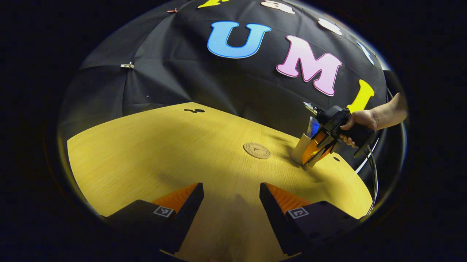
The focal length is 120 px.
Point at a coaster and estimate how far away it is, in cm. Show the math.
Position in the image: (257, 150)
Edge pixels: (243, 144), (270, 156)
Apparent span = sqrt((270 - 243)^2 + (156 - 144)^2) = 30 px
Actual span ≈ 9.2 cm
Distance = focal length * actual span / apparent span = 120 * 9.2 / 30 = 36.8 cm
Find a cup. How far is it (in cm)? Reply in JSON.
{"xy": [301, 150], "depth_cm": 33.9}
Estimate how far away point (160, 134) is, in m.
0.267
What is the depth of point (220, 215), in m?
0.125
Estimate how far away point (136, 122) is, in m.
0.266
